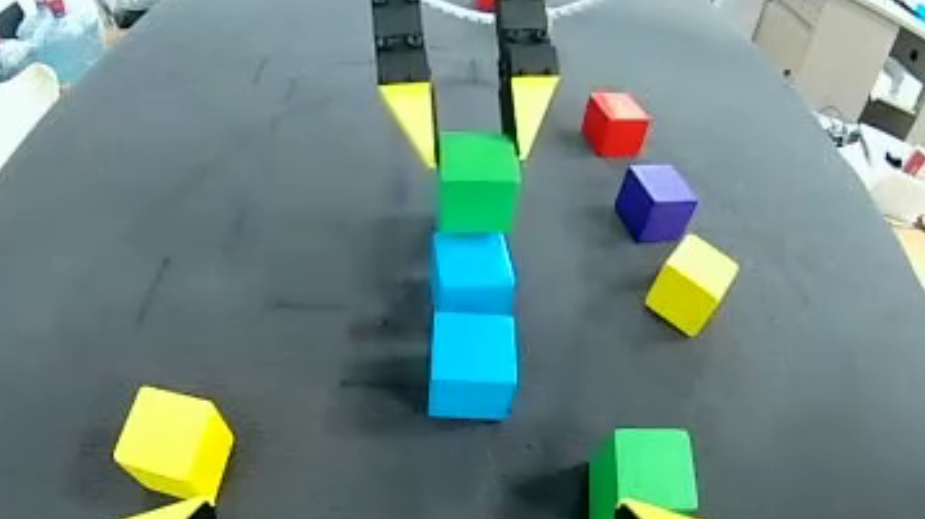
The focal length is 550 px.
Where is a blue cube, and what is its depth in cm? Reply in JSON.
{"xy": [476, 360], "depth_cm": 19.4}
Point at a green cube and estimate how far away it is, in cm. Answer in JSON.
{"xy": [476, 161], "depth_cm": 21.7}
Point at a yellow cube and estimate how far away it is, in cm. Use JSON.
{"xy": [688, 290], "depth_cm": 22.4}
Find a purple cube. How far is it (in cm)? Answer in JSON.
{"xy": [654, 200], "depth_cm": 25.2}
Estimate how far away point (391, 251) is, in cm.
26.6
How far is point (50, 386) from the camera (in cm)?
21.2
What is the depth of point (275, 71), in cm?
38.2
